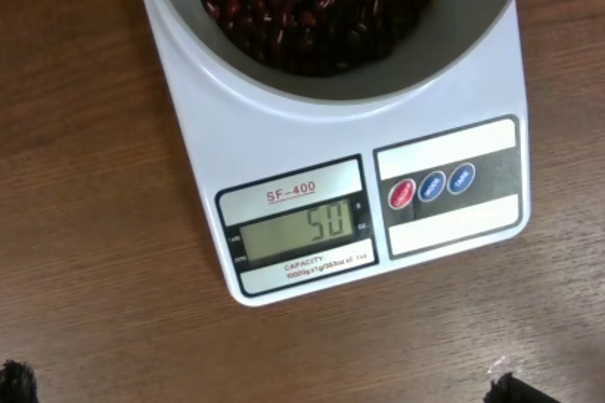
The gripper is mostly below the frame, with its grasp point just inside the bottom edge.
The off-center distance of the scale at x=362, y=174 from the gripper centerline is 0.04 metres right.
